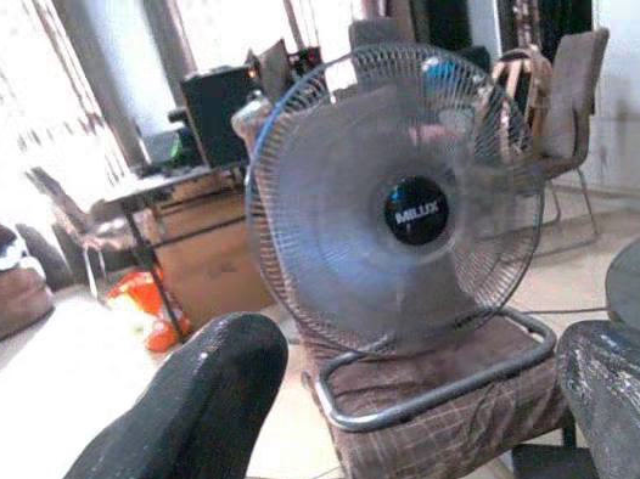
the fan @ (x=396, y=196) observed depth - 69 cm
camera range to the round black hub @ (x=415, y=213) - 69 cm
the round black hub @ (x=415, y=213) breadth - 9 cm
